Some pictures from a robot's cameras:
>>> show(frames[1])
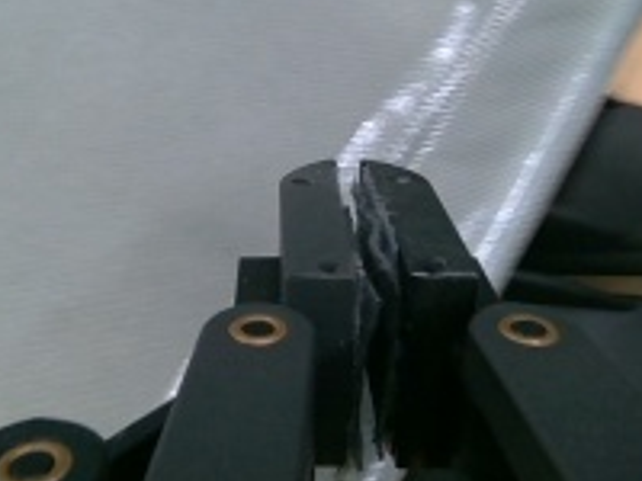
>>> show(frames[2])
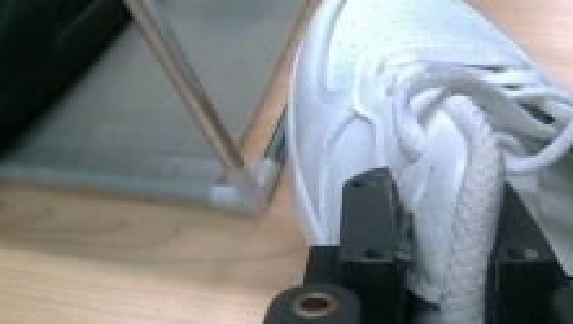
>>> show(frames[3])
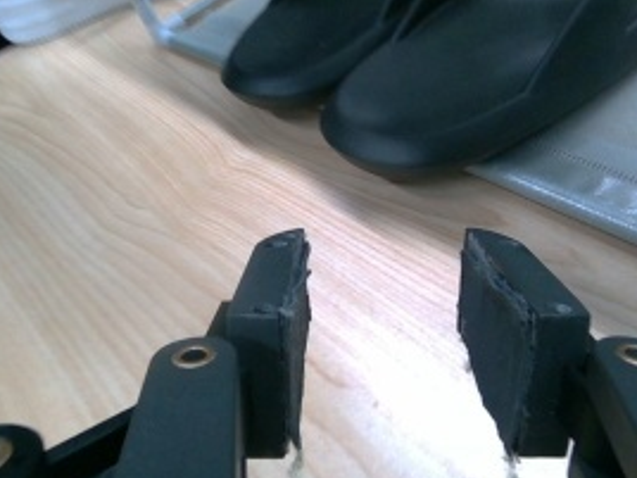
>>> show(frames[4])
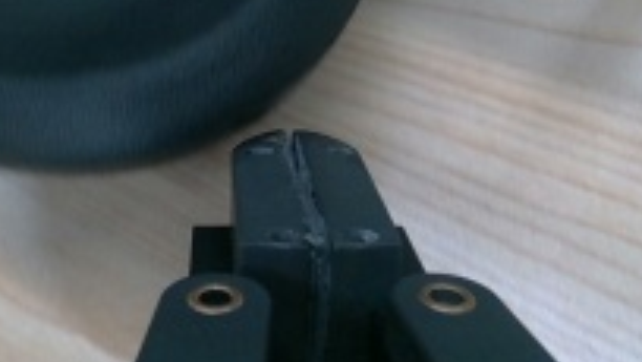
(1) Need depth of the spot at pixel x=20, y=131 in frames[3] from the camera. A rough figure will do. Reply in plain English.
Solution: Roughly 37 cm.
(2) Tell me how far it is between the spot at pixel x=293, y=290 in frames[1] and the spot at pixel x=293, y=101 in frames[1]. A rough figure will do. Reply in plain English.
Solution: I'd say 7 cm.
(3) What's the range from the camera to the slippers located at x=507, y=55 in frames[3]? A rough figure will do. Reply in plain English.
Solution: Looks like 22 cm.
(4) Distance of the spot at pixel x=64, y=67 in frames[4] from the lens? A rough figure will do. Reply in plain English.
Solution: The depth is 9 cm.
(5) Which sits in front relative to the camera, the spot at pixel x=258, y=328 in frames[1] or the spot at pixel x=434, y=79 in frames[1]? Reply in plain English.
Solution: The spot at pixel x=258, y=328 in frames[1], I think.
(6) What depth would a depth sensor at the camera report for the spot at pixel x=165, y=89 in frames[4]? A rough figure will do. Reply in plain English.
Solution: That's 9 cm.
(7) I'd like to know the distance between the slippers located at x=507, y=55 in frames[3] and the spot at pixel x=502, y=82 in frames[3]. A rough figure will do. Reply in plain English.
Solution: 2 cm or so.
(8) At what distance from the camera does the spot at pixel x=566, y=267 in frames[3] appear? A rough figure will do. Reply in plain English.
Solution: Depth: 19 cm.
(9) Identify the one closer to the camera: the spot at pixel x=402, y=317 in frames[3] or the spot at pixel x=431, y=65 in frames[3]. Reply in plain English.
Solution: The spot at pixel x=402, y=317 in frames[3], by the look of it.
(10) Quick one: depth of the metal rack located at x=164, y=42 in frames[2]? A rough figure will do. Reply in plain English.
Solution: 20 cm, roughly.
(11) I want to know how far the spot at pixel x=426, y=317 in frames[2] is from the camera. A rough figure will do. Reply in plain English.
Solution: 9 cm from the camera.
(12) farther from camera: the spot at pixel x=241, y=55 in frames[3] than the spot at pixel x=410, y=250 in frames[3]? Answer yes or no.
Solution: Yes.
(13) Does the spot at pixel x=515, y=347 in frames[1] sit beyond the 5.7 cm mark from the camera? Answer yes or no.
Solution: Yes.
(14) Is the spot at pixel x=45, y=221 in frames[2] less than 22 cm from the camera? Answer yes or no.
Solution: No.
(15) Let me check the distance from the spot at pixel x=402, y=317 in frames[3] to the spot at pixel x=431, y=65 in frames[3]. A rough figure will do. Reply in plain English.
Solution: They're about 11 cm apart.
